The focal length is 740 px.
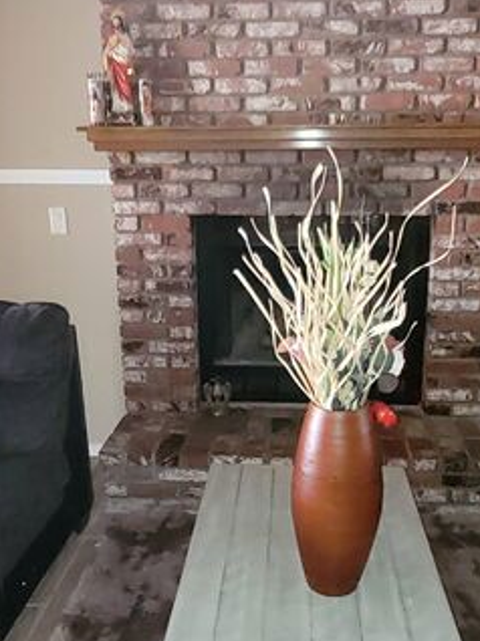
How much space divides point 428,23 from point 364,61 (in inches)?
11.3

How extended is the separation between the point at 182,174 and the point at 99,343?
3.09 feet

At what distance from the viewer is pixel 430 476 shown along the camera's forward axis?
2812 millimetres

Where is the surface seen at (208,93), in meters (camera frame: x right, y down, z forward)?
(-0.13, -0.94, 3.13)

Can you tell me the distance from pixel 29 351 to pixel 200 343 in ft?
3.27

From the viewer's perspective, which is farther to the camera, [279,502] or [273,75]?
[273,75]

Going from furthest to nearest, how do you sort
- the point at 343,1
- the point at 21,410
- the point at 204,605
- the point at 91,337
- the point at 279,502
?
1. the point at 91,337
2. the point at 343,1
3. the point at 21,410
4. the point at 279,502
5. the point at 204,605

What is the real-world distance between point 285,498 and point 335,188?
4.79 feet

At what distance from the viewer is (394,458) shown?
2.83 metres

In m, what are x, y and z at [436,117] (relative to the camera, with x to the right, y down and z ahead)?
(0.80, -0.82, 3.01)

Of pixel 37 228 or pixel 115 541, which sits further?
pixel 37 228

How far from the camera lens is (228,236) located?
10.8 feet

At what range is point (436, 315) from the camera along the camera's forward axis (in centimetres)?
317

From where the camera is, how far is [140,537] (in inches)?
108

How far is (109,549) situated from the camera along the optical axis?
8.75 feet

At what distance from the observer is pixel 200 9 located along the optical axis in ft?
10.0

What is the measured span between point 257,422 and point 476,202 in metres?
1.31

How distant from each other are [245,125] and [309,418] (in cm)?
167

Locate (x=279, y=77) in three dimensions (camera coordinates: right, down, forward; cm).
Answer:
(17, -99, 308)

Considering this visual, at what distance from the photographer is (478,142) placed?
287cm

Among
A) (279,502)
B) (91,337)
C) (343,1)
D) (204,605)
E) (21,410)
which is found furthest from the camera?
(91,337)

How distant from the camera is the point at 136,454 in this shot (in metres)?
2.96
